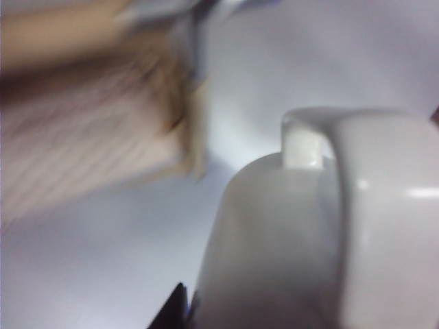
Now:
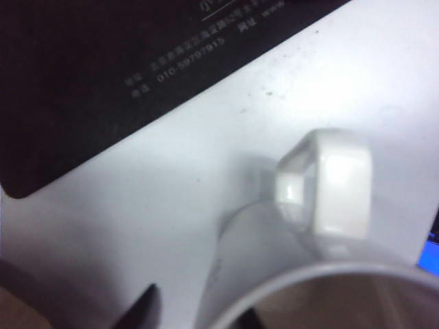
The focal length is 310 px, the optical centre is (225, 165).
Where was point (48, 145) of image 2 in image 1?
out of view
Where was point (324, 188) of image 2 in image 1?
moved
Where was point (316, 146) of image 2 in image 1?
moved
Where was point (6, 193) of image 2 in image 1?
out of view
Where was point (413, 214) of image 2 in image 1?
[418, 92]
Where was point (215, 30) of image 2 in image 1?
out of view
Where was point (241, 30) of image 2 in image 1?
out of view
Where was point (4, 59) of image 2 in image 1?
out of view
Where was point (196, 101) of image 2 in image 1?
out of view
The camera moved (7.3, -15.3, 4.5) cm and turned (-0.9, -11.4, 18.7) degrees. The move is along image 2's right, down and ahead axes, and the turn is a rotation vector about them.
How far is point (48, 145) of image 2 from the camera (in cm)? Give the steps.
Match in image 1: out of view, so can't triangulate
Depth ≈ 18.2 cm
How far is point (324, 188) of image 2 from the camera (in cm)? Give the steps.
Match in image 1: it moved, so can't triangulate
Depth ≈ 8.8 cm
